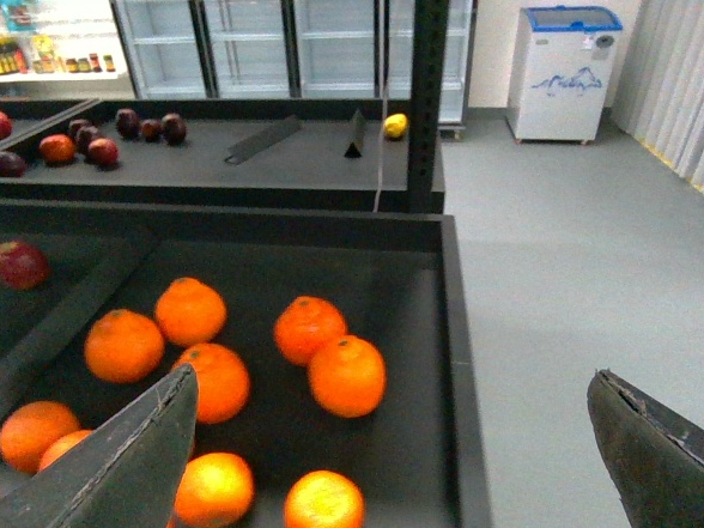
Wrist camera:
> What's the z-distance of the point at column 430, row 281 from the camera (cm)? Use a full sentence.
The camera sees the point at column 430, row 281 at a depth of 80.2 centimeters.
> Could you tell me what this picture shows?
A gripper's dark fingers frame a shop scene with orange and dark red produce in black display bins, glass-fronted shelves behind them and a grey floor to the right.
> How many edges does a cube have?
A cube has twelve edges.
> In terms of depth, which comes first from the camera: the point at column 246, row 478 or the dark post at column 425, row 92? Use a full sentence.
Of the point at column 246, row 478 and the dark post at column 425, row 92, the one in front from the camera's view is the point at column 246, row 478.
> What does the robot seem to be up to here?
It seems to be reaching toward a produce display, perhaps to pick up some of the round orange fruit.
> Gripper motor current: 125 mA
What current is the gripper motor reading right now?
125 mA
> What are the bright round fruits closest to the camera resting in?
A black display bin
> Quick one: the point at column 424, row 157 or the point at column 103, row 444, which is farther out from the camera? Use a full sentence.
Out of the point at column 103, row 444 and the point at column 424, row 157, the one further from the camera is the point at column 424, row 157.
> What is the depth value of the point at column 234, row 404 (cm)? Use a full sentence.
The picture puts the point at column 234, row 404 at a depth of 53.5 centimeters.
